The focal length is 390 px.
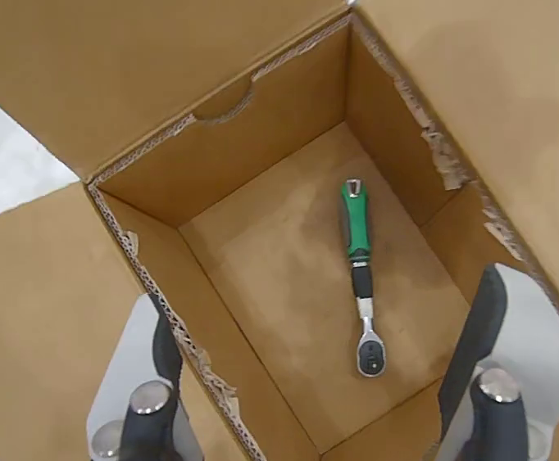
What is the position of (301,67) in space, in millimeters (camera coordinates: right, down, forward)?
(17, -130, 332)

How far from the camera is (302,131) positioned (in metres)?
0.424

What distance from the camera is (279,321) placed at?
42.5cm

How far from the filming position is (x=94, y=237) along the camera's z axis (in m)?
0.292

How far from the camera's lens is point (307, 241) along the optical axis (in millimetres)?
435

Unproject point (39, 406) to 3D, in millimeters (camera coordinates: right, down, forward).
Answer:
(-154, 115, 264)

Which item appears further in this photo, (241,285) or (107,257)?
(241,285)

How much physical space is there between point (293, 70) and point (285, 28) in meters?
0.036

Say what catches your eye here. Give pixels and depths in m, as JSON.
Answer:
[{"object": "ratchet wrench", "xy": [361, 277], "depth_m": 0.393}]

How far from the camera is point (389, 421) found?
36.2 cm

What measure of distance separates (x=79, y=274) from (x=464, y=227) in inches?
11.31

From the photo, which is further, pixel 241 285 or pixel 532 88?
pixel 241 285

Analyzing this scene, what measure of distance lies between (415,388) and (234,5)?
37.6 centimetres

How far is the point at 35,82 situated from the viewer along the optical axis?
258mm

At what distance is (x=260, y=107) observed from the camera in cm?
35.2

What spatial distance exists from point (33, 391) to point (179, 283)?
0.414 ft

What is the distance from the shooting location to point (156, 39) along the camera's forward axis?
271mm

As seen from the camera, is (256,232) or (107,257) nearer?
(107,257)
